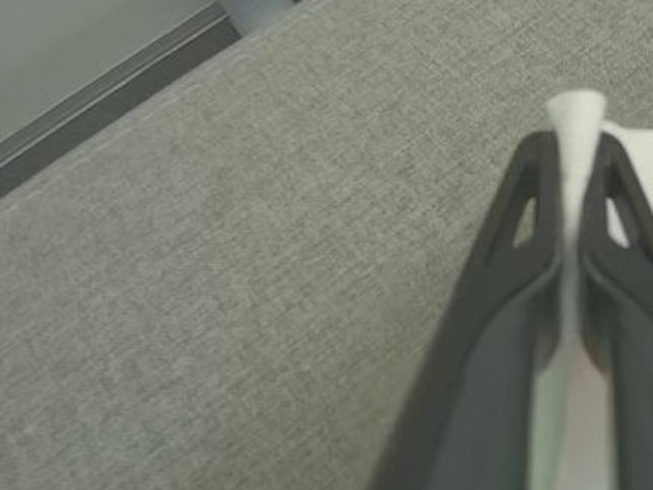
Between the surface at (117, 33) and the surface at (129, 319), the nearer to the camera turns out to be the surface at (129, 319).
The distance separating the surface at (99, 65) and the surface at (129, 319) is roughly 0.384 meters.
The distance between the lens and the surface at (52, 333) is 0.165 meters.
Looking through the camera, the surface at (99, 65) is about 0.507 meters away.
